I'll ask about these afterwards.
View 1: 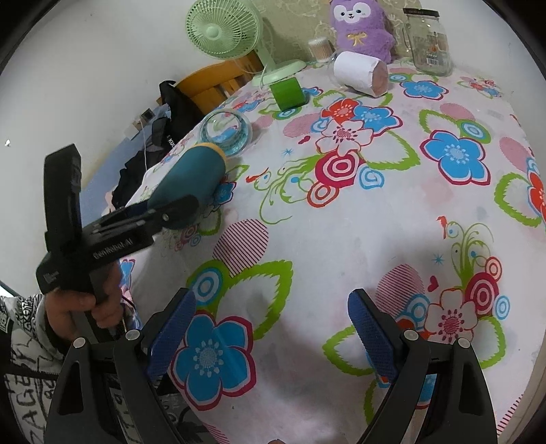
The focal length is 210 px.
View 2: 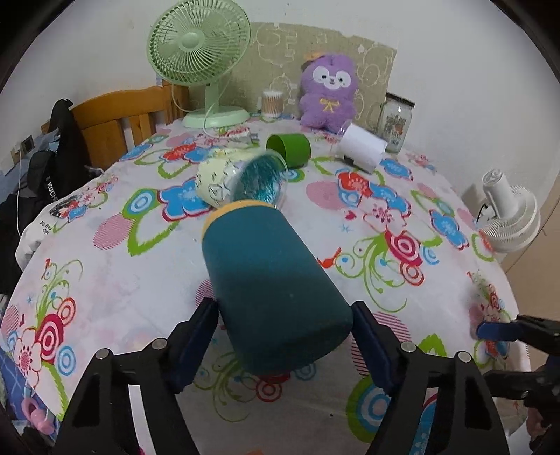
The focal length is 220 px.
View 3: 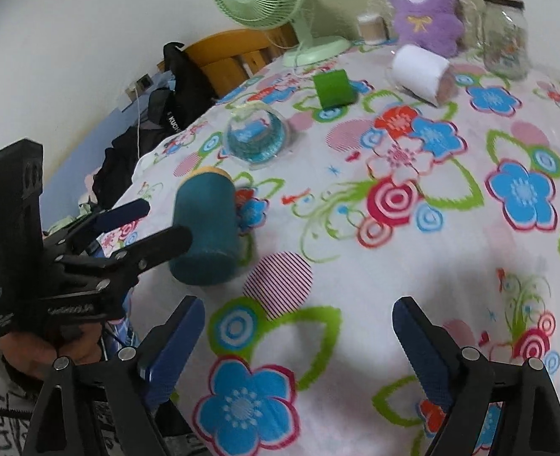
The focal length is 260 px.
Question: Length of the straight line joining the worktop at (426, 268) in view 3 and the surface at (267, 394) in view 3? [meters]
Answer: 0.145 m

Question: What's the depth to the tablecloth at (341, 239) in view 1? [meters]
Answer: 0.150 m

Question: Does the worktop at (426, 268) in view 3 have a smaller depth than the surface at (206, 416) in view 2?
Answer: no

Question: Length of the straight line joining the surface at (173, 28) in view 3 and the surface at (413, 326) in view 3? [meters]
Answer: 1.354 m

